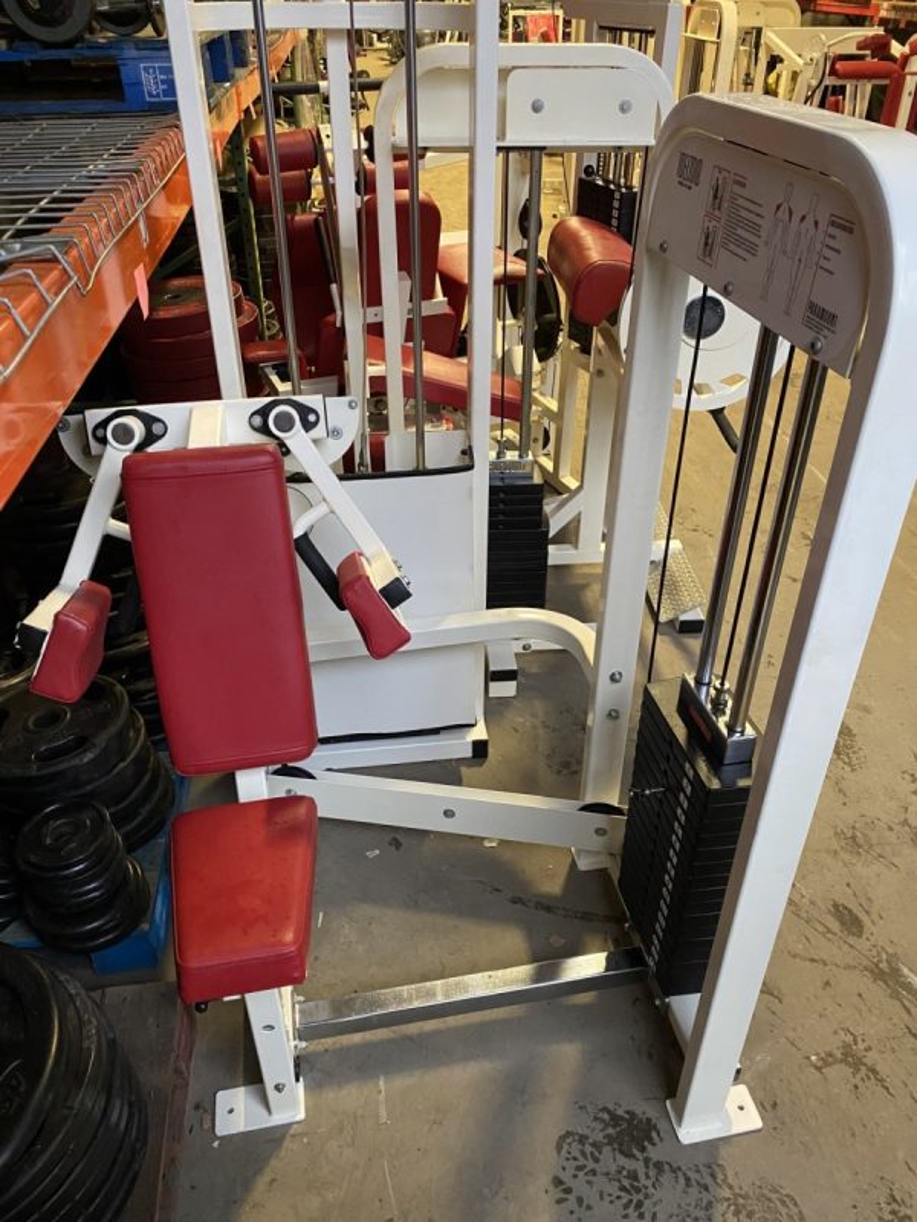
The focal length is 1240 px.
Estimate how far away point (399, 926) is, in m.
2.52
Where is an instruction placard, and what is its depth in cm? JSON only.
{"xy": [766, 242], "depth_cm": 160.7}
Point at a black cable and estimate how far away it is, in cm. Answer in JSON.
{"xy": [674, 486], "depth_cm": 226.7}
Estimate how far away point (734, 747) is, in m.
1.98
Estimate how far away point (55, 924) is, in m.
2.24
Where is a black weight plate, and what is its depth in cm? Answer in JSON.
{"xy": [92, 921], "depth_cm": 222.9}
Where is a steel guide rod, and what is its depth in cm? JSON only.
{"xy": [777, 541], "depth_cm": 182.1}
